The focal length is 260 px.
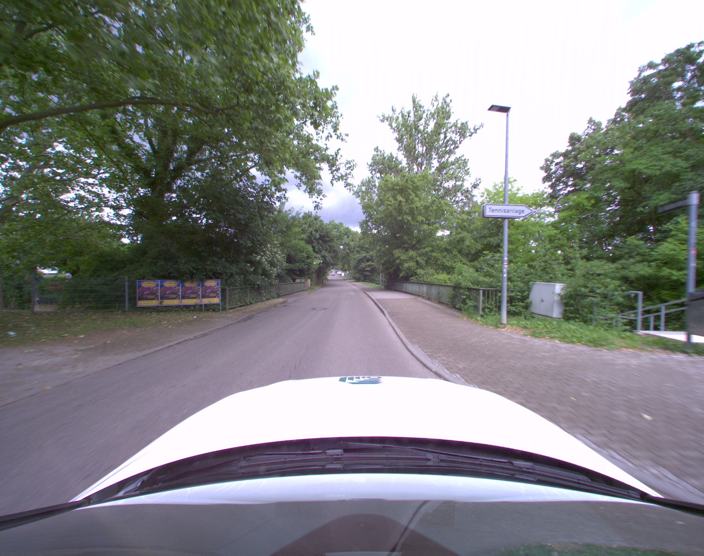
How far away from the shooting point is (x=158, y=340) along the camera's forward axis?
658 centimetres

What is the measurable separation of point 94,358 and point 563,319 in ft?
35.5

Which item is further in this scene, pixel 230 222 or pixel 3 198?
pixel 3 198

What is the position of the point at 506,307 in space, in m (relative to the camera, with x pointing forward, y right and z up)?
(8.85, 5.02, -1.05)

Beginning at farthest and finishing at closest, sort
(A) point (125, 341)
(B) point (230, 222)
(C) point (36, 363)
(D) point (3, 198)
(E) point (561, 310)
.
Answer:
(D) point (3, 198)
(B) point (230, 222)
(E) point (561, 310)
(A) point (125, 341)
(C) point (36, 363)

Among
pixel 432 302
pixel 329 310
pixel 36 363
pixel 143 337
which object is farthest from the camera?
pixel 432 302

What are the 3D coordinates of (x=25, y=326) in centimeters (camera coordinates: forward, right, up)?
(699, -880, -132)

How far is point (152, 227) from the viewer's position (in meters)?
11.8

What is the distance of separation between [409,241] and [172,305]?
17540 mm

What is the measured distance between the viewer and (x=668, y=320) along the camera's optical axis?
10.2 meters

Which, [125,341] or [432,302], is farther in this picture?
[432,302]

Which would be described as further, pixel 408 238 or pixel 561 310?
pixel 408 238

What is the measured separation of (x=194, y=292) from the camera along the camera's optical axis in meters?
10.9

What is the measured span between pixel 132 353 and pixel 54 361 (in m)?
1.14

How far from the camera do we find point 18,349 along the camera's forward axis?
216 inches

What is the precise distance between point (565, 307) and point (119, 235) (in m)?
22.4

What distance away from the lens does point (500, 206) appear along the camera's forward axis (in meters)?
7.34

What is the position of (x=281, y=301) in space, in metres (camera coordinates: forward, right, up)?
(15.77, -4.52, -1.47)

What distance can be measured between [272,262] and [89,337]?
892 cm

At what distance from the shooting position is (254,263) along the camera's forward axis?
13817 mm

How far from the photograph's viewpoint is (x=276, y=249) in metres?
16.1

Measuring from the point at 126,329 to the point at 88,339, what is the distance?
1077 millimetres

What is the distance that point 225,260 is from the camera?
12102mm
